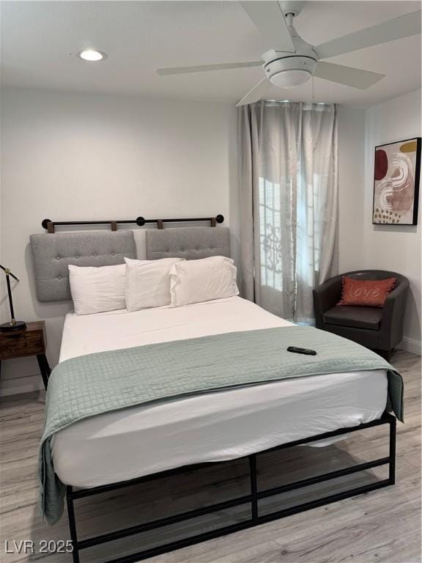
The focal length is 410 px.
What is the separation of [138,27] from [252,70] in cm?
106

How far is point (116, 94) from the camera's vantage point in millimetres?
3568

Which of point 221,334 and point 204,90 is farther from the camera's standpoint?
point 204,90

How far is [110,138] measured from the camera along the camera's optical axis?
362cm

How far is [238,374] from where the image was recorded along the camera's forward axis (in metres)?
1.95

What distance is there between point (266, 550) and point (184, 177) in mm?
3066

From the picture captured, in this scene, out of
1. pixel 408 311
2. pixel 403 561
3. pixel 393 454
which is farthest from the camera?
pixel 408 311

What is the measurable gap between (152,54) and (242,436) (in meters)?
2.41

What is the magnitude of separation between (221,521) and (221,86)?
3.16 m

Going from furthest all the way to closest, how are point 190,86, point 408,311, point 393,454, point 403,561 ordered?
1. point 408,311
2. point 190,86
3. point 393,454
4. point 403,561

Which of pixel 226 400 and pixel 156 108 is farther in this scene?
pixel 156 108

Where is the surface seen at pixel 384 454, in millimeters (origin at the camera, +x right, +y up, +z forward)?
(1044, -1039, 2467)

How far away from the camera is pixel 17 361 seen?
3529 mm

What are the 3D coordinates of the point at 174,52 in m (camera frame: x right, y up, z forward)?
(-0.24, 1.49, 2.66)

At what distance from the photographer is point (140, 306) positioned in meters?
3.34

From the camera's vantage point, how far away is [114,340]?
259 cm

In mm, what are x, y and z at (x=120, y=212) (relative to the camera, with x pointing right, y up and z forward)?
(-824, 630, 3729)

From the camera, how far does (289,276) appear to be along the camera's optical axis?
14.1ft

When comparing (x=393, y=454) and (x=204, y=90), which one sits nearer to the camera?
(x=393, y=454)

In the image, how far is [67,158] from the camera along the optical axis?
11.5 feet

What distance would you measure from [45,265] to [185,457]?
226 cm

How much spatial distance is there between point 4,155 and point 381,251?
3.78 meters

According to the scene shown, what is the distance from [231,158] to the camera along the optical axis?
404cm
